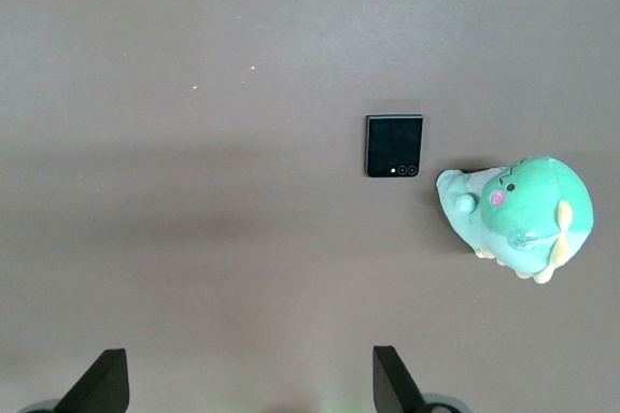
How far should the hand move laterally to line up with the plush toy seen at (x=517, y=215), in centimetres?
Right: 25.8 centimetres.
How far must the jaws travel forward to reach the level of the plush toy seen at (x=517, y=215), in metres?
0.262 metres.
